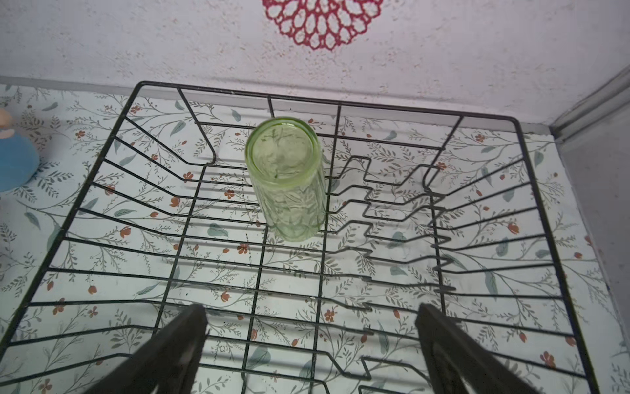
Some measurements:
Do the gripper's fingertips sit more than 24 cm away from the pale green tumbler at <283, 148>, measured in a straight line? Reply YES or NO.
Answer: NO.
Camera directions only: what left/right, up/down and forward/back move takes the dish rack at <311, 307> to the pale green tumbler at <283, 148>?
Answer: 2 cm to the left, 17 cm up and 11 cm back.
